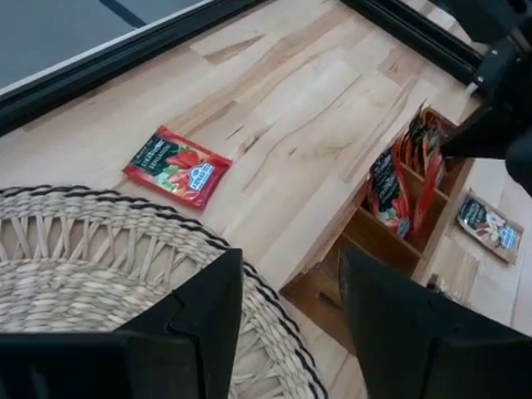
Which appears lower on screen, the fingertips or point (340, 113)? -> The fingertips.
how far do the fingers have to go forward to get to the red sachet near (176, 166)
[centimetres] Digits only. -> 21.0
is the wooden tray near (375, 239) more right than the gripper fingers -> Yep.
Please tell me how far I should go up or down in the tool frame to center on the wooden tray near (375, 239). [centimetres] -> down 7.7
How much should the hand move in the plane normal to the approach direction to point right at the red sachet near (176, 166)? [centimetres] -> left 8.4, then down 2.2
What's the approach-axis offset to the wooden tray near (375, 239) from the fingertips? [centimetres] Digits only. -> 17.8
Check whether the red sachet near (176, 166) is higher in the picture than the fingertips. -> Yep.
